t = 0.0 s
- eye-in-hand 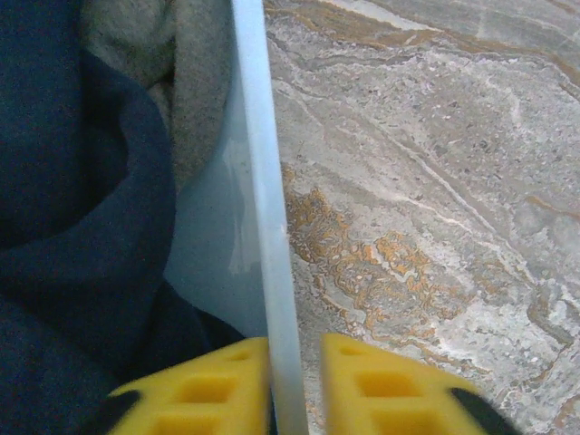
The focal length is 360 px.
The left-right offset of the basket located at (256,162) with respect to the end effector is 0.008 metres left.
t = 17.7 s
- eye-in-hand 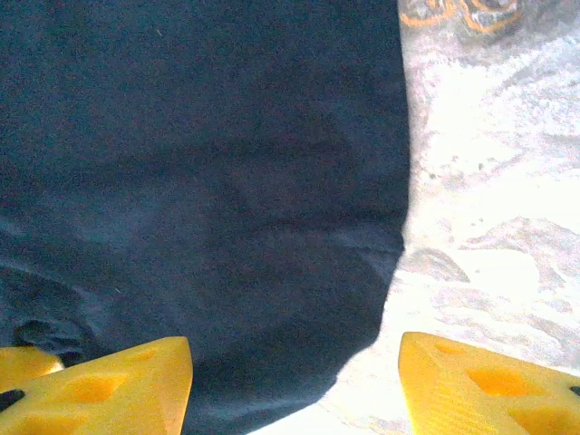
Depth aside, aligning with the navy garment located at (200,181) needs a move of 0.043 metres left and 0.018 metres up.
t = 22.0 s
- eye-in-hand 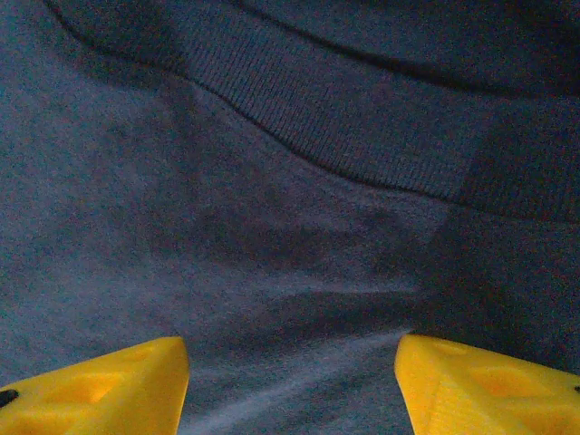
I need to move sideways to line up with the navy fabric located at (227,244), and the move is 0.018 metres left.
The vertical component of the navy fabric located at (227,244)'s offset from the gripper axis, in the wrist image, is 0.025 metres up.
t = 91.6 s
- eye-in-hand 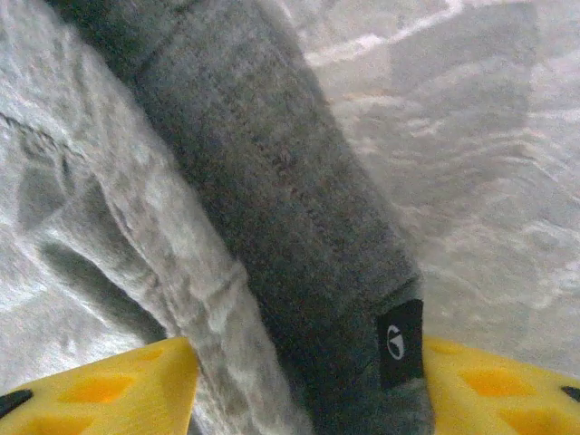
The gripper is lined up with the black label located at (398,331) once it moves 0.027 metres right and 0.006 metres up.
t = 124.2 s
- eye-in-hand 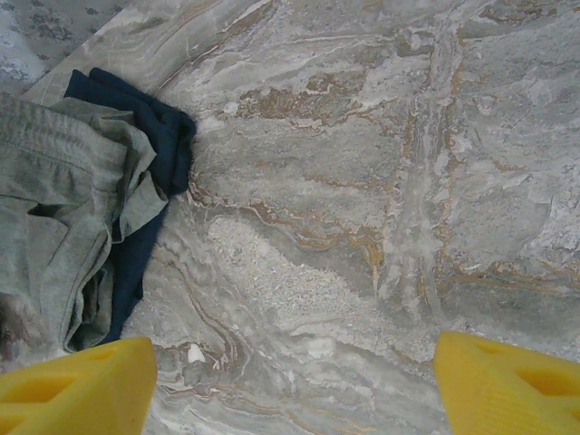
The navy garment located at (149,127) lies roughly 0.308 metres from the fingertips.
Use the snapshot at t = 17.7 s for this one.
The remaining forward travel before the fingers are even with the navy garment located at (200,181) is 0.086 metres.
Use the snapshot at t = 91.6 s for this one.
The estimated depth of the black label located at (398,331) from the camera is 0.092 metres.
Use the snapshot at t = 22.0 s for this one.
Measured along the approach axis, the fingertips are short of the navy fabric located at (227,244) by 0.013 metres.
